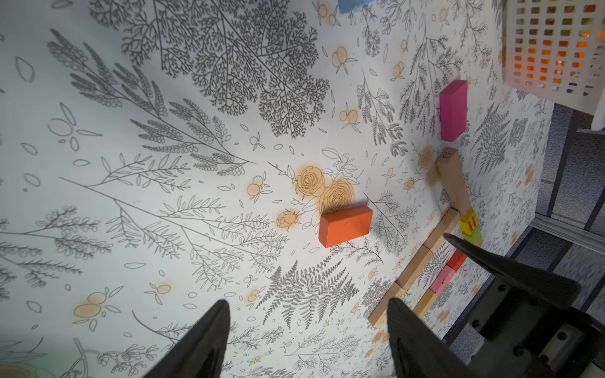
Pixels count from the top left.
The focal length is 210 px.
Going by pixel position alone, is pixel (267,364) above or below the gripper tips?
below
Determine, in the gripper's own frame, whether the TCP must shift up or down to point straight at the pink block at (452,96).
up
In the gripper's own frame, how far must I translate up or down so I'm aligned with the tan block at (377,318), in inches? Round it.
down: 10 inches
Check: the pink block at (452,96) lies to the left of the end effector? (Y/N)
N
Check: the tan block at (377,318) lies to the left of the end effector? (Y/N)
N
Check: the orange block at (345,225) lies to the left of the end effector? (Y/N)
N
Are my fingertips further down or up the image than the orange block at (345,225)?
down
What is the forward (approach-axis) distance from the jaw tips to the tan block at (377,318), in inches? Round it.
6 inches
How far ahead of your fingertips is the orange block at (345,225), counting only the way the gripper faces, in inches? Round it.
5 inches
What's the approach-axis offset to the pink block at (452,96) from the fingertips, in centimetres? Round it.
19 centimetres
